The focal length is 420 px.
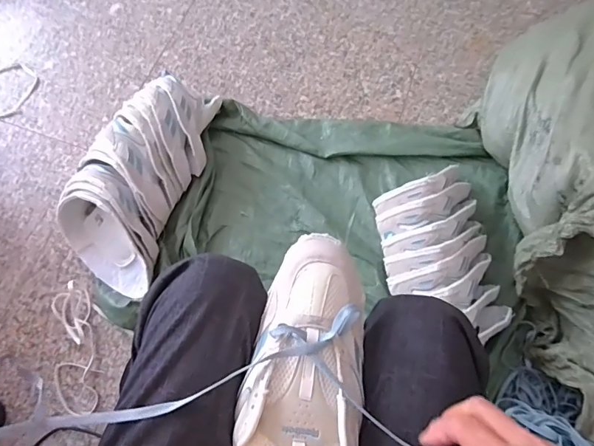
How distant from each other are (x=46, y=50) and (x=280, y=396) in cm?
109.0

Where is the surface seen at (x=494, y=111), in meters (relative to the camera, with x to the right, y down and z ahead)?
(0.414, -0.233, 0.882)

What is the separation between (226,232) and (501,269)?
57.1cm

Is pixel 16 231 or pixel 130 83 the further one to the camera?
pixel 130 83

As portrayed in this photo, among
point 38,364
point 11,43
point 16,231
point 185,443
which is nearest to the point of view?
point 185,443

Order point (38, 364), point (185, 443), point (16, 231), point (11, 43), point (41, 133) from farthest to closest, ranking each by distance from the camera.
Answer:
1. point (11, 43)
2. point (41, 133)
3. point (16, 231)
4. point (38, 364)
5. point (185, 443)

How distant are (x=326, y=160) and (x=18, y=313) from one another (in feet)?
2.275

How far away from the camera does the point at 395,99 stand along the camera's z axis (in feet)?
3.358

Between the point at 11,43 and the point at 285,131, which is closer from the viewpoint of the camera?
the point at 285,131

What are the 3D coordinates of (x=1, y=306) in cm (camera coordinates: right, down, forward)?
(-57.3, 16.1, 80.4)

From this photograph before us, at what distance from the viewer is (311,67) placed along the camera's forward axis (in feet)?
3.455

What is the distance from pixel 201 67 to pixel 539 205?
0.814 metres

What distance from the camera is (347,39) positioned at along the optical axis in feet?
3.567

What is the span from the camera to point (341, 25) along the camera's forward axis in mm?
1104

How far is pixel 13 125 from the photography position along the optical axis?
960 millimetres

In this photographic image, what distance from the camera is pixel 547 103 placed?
0.769 metres

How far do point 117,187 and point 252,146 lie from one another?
31.0 centimetres

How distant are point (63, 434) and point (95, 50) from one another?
0.878 meters

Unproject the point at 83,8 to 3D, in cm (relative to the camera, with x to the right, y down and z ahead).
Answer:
(-56.7, -56.9, 110.6)

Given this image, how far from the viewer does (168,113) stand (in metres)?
0.836

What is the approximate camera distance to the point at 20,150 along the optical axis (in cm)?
93.7

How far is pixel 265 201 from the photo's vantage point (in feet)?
2.957

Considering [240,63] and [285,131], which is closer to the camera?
[285,131]
